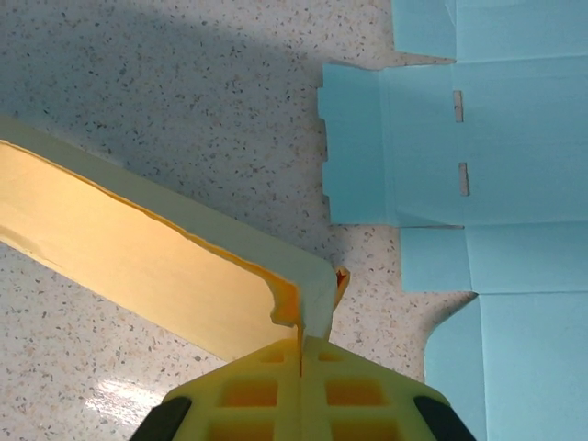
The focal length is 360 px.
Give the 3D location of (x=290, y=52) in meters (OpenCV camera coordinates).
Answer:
(-0.003, -0.110, 0.229)

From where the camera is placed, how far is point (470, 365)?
202 mm

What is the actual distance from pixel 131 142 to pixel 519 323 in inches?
10.23

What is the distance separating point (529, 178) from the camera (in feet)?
0.689

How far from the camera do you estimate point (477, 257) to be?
0.208 metres

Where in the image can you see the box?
(139, 262)

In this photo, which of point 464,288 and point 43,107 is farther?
point 43,107

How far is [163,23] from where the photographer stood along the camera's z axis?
23.8 cm

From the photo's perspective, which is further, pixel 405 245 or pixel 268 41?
pixel 268 41

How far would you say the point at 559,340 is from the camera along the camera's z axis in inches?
7.88

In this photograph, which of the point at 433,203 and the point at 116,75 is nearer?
the point at 433,203

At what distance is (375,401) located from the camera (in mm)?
69

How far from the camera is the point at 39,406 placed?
22.3cm

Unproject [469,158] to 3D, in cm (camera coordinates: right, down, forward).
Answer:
(10.4, -3.9, 21.4)

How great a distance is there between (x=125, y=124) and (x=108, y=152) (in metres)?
0.022

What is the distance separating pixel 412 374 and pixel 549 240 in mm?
111

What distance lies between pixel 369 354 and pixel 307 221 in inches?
3.40

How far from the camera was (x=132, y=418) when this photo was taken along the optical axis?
0.716ft
